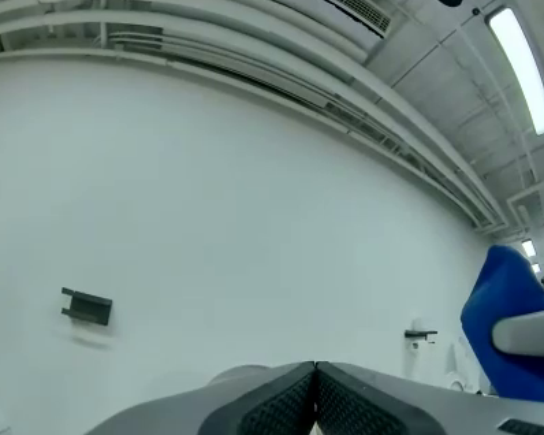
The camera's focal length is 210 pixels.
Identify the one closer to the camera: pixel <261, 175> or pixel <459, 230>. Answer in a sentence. Pixel <261, 175> is nearer.
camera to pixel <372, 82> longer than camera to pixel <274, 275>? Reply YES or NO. YES
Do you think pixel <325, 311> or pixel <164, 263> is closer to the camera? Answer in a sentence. That's pixel <164, 263>.
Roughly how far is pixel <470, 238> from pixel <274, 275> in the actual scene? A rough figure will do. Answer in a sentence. I'd say 3.1 m.
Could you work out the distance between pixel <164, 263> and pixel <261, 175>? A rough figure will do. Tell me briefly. Approximately 0.7 m.
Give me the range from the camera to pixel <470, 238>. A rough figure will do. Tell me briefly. 2.2 m or so.
